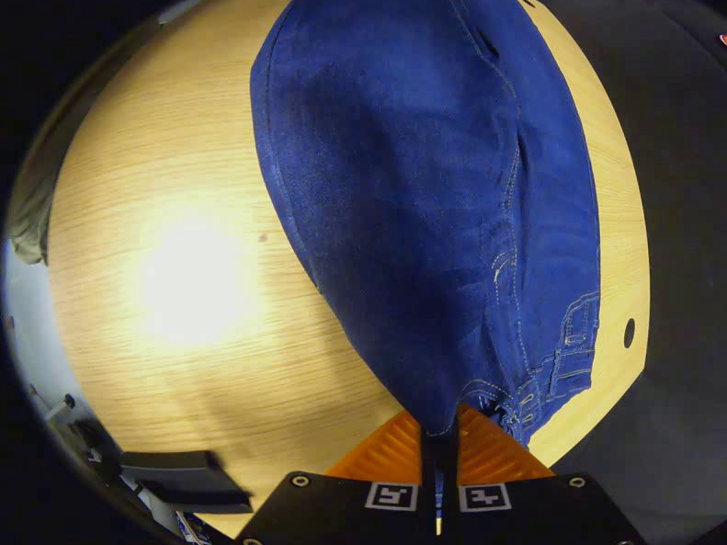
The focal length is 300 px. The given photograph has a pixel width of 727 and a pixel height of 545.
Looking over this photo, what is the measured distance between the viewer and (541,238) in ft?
0.66

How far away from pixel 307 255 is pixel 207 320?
0.06 metres

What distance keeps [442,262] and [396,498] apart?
0.443 feet

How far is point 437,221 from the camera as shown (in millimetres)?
160

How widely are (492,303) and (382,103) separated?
15.8cm

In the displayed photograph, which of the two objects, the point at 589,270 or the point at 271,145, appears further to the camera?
the point at 589,270

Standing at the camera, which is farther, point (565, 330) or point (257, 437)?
point (565, 330)

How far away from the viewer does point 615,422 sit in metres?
0.33

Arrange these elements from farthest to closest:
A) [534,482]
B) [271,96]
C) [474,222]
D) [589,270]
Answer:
[589,270]
[474,222]
[271,96]
[534,482]

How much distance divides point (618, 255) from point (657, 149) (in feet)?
0.78

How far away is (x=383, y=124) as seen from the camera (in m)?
0.15

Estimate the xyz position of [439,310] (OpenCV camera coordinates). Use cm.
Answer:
(4.2, 2.4, 15.9)

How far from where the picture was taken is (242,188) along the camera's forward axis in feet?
0.45

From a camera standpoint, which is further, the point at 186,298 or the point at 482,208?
the point at 482,208

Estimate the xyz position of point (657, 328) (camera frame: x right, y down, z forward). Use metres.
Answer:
(0.490, 0.109, 0.302)

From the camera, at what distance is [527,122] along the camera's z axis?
7.39 inches

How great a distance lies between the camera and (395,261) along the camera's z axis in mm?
150

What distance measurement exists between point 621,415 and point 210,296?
644 millimetres

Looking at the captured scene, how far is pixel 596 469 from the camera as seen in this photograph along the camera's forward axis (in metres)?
0.30

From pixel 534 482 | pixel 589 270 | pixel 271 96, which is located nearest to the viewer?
pixel 534 482

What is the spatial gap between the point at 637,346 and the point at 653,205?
27.9 centimetres

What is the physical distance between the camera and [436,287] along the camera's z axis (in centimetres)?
15.9

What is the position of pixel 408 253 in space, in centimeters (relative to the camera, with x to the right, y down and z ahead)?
(2.3, -1.2, 15.3)
